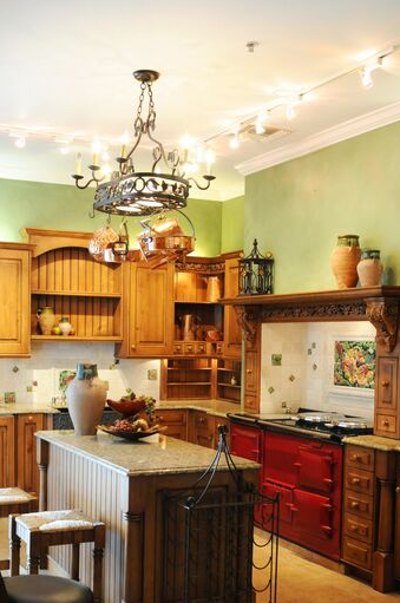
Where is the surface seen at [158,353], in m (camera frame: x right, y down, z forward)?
(-0.43, 0.54, 7.79)

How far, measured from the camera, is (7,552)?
17.8 feet

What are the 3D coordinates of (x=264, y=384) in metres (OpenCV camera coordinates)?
(0.58, 0.73, 6.71)

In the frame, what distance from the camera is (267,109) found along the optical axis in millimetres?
5451

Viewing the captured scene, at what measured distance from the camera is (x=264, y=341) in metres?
6.77

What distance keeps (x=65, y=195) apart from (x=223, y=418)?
2.74 meters

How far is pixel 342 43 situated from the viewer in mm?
4248

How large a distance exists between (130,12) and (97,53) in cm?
60

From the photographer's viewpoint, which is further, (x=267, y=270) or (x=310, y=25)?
(x=267, y=270)

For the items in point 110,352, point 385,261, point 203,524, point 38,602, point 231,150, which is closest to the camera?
point 38,602

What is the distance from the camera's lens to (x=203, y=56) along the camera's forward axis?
14.6ft

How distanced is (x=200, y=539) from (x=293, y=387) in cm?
309

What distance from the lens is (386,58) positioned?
4467 millimetres

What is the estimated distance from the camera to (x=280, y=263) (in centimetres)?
657

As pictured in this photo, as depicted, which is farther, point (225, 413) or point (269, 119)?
point (225, 413)

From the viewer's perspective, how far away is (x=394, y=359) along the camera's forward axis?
5179 mm

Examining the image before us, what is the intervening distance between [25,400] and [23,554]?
7.52ft

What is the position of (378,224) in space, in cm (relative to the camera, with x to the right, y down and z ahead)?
(126, -54, 546)

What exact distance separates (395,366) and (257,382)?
5.83 feet

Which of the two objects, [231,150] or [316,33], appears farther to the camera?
[231,150]

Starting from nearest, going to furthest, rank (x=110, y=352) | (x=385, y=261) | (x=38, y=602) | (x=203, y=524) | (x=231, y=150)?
(x=38, y=602)
(x=203, y=524)
(x=385, y=261)
(x=231, y=150)
(x=110, y=352)

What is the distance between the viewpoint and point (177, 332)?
821cm

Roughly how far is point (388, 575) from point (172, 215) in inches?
176
